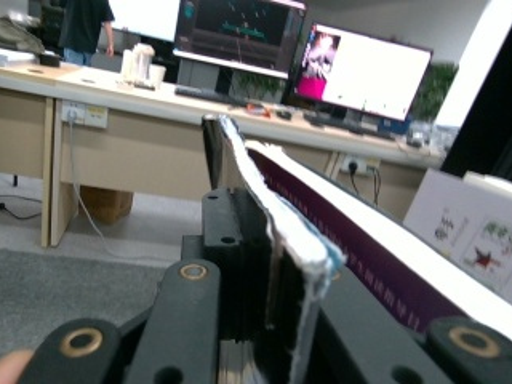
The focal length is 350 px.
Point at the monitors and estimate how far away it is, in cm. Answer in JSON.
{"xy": [367, 72], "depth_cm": 166.3}
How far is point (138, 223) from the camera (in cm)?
190.3
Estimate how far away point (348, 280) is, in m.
0.069
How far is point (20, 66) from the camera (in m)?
1.324
